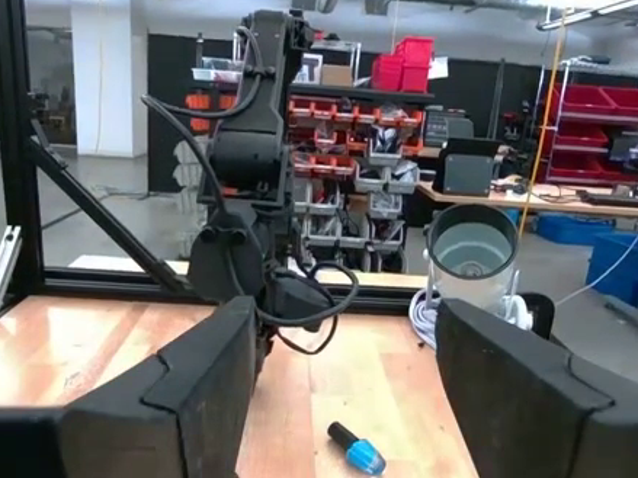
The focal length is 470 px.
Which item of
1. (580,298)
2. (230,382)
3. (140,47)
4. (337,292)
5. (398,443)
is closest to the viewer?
(230,382)

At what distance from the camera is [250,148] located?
1.399 ft

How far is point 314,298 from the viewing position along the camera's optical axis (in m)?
0.465

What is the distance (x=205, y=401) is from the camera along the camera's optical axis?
6.8 centimetres

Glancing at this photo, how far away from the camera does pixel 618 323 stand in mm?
2918

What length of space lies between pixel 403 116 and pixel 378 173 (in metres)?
0.294

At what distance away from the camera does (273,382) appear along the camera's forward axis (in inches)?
21.07

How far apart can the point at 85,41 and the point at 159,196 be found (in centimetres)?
207.7

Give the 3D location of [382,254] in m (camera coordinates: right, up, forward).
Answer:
(0.325, -0.082, 2.444)

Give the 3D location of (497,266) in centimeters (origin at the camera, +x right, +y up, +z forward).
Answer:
(22.8, -3.5, 61.4)

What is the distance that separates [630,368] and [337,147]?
5.994 ft

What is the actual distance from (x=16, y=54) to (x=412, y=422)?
66.7 centimetres

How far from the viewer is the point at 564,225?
4.169 meters

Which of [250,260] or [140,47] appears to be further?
[140,47]

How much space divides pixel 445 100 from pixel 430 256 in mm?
4657

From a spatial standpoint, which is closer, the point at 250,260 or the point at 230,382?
the point at 230,382

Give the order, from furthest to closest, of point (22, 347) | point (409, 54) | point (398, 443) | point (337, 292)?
1. point (409, 54)
2. point (337, 292)
3. point (22, 347)
4. point (398, 443)

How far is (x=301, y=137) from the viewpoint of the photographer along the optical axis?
2.409 meters

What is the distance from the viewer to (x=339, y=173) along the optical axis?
233.8 cm

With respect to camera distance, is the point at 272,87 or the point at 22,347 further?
the point at 22,347

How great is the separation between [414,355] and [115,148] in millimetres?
5022

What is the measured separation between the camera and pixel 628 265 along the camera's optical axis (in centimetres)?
312.0

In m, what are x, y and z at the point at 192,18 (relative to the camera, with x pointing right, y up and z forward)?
(-1.343, 2.340, 4.887)
